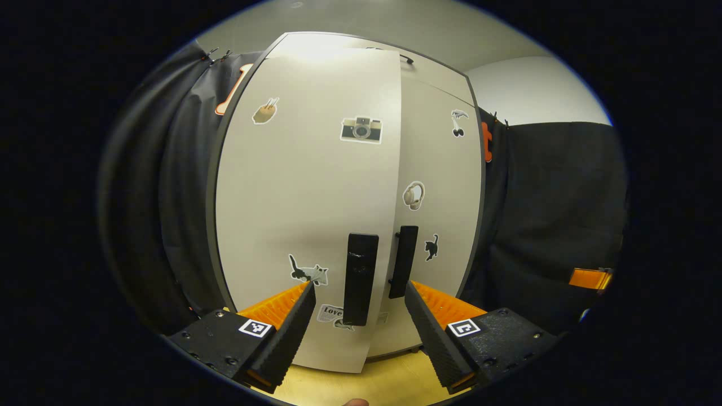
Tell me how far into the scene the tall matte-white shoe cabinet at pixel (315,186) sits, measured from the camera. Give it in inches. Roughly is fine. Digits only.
8

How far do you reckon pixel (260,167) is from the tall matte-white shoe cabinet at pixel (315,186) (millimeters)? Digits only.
79

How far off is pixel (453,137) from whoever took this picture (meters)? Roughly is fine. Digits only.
0.34

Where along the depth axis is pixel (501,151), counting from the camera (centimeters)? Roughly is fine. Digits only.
101

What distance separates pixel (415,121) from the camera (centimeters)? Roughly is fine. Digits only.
31

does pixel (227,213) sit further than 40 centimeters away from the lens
no

